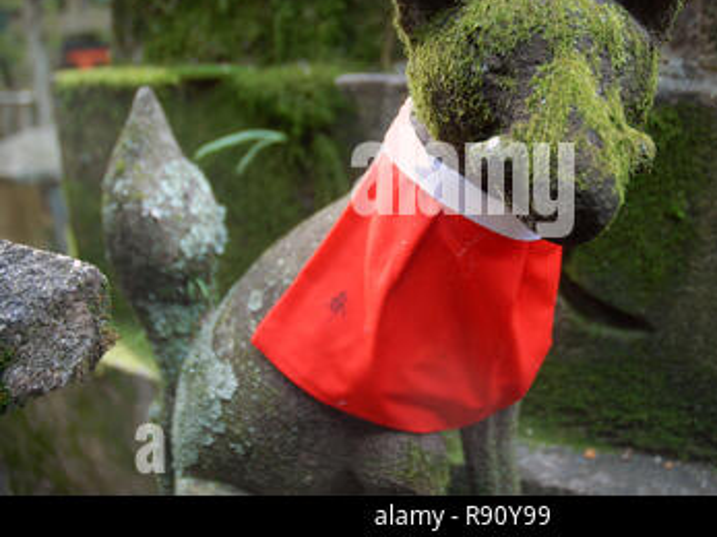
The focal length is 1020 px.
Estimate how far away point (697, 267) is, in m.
1.063
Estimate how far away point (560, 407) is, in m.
1.141
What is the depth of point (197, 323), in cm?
95.1
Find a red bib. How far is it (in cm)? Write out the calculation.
Location: (418, 302)
Opposite edges: (294, 381), (530, 232)
Span in pixels = √((530 - 294)² + (381 - 232)²) = 279 px
Real span ≈ 22.8 cm
Distance = focal length · real span / span in pixels = 1020 · 22.8 / 279 = 83.4 cm
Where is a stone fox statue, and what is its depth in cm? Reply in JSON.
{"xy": [455, 100], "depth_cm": 70.9}
